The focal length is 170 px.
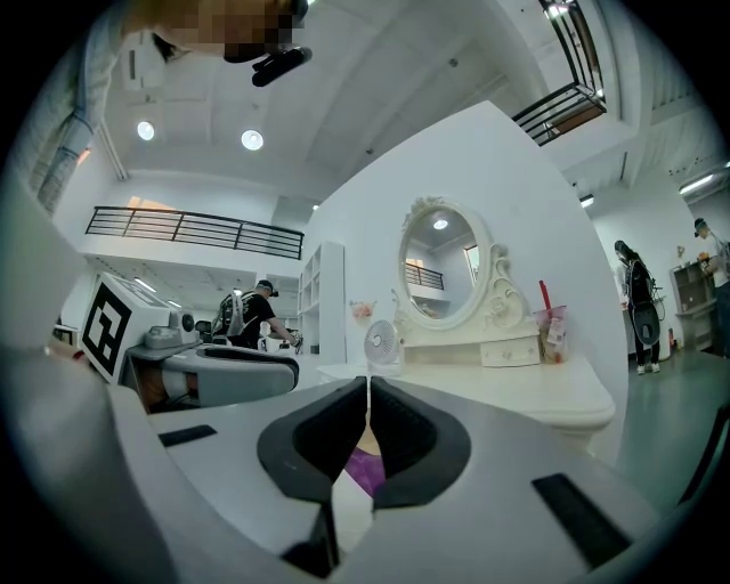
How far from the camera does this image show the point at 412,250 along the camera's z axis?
961 mm

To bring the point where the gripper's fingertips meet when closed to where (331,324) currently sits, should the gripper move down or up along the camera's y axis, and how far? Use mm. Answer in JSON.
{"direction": "down", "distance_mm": 246}

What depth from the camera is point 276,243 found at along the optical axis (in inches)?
134.72

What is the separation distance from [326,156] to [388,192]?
3645 mm

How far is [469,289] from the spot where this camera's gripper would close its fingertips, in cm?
72.0

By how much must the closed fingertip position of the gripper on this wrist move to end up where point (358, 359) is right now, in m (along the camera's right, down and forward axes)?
(-0.055, 0.498, 1.207)

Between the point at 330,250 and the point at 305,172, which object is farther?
the point at 305,172

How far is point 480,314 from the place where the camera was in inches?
22.70

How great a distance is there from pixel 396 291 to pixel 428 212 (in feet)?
1.53

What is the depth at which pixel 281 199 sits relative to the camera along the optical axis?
3.99 metres

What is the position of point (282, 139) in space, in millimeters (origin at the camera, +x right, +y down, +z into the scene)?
(-1903, -3415, 2918)

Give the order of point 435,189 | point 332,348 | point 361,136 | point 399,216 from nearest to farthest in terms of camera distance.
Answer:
point 435,189 → point 399,216 → point 332,348 → point 361,136

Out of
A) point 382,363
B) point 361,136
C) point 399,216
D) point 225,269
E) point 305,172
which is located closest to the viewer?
point 382,363

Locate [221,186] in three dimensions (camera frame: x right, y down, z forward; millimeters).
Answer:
(-3731, -2690, 3256)

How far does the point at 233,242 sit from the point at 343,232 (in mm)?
2794

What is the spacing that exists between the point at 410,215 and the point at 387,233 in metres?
0.25

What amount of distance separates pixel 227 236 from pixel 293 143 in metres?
2.57

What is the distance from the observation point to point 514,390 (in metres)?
0.23

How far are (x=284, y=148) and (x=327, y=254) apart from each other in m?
3.65

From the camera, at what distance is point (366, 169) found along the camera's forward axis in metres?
1.55

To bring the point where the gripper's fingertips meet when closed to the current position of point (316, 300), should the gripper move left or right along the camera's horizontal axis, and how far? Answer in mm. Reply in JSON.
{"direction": "left", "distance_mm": 476}

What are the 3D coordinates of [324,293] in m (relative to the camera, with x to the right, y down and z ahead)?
(-0.380, 0.028, 1.531)

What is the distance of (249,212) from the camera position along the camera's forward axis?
344.4 cm

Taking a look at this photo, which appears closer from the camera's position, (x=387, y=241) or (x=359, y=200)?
(x=387, y=241)

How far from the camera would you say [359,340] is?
133.6 centimetres

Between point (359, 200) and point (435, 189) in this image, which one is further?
point (359, 200)

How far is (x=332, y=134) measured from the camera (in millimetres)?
3045
